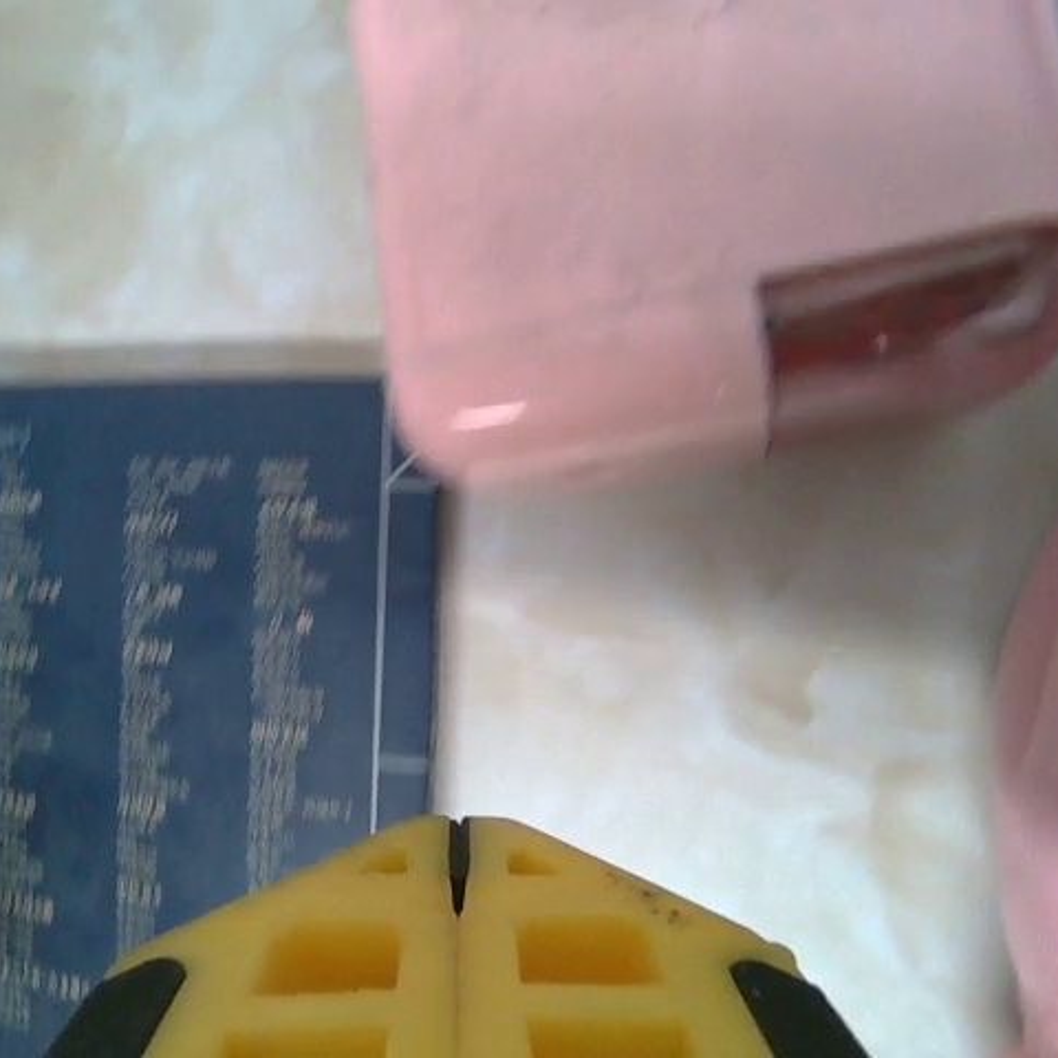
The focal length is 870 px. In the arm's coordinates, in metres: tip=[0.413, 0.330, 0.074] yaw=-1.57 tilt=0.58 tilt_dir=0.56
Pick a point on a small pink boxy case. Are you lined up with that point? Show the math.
Small pink boxy case: at (684, 230)
Where the gripper would land: (575, 752)
Gap right in the picture ≈ 0.024 m
Gap up in the picture ≈ 0.068 m
Picture right, in the arm's axes = (cos(yaw), sin(yaw)) = (cos(-1.57), sin(-1.57)) = (0.001, -1.000)
Picture up, in the arm's axes = (-sin(yaw), cos(yaw)) = (1.000, 0.001)
Move = gap right * picture right + gap up * picture up = 0.024 * (0.001, -1.000) + 0.068 * (1.000, 0.001) = (0.068, -0.024) m
Goal = tip + move = (0.413, 0.330) + (0.068, -0.024) = (0.481, 0.306) m
Distance to move = sqrt(0.068^2 + (-0.024)^2) = 0.072 m
Lined up (within 0.02 m)? 0.072 >= 0.02, so no
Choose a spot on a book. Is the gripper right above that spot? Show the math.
Book: at (150, 596)
Where the gripper would land: (575, 752)
Gap right in the picture ≈ -0.078 m
Gap up in the picture ≈ 0.027 m
Picture right, in the arm's axes = (cos(yaw), sin(yaw)) = (cos(-1.57), sin(-1.57)) = (0.001, -1.000)
Picture up, in the arm's axes = (-sin(yaw), cos(yaw)) = (1.000, 0.001)
Move = gap right * picture right + gap up * picture up = -0.078 * (0.001, -1.000) + 0.027 * (1.000, 0.001) = (0.027, 0.078) m
Goal = tip + move = (0.413, 0.330) + (0.027, 0.078) = (0.440, 0.408) m
Distance to move = sqrt(0.027^2 + 0.078^2) = 0.083 m
Lined up (within 0.02 m)? 0.083 >= 0.02, so no
